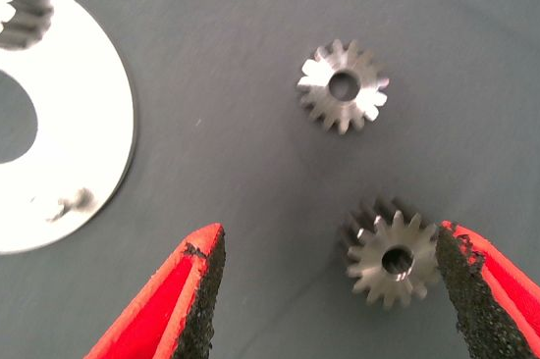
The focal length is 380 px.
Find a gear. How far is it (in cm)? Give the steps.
Pixel: (349, 63)
Endpoints: (317, 50), (363, 119)
Size in pixels = sqrt((363 - 317)^2 + (119 - 50)^2) = 83 px
Actual size ≈ 4.3 cm
Depth = focal length * actual size / size in pixels = 380 * 4.3 / 83 = 19.7 cm
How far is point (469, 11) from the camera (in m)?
0.200
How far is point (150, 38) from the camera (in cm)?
19.2
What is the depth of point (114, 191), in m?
0.197
